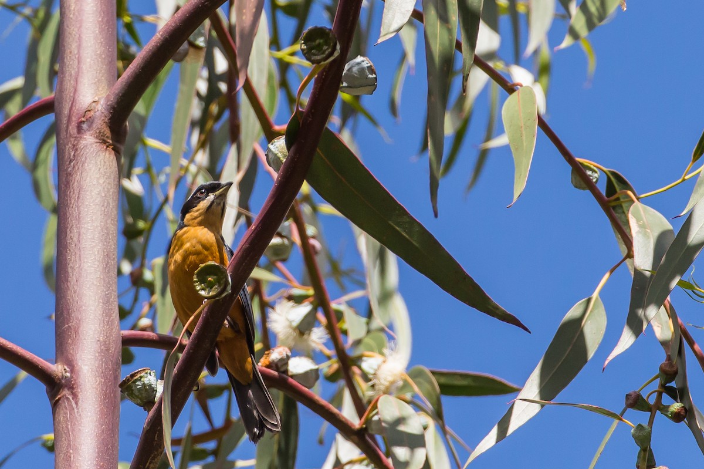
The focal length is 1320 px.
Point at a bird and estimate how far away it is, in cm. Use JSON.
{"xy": [239, 320], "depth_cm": 77.0}
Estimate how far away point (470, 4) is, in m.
0.584
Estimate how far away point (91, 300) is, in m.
0.543
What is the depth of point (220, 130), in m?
0.940
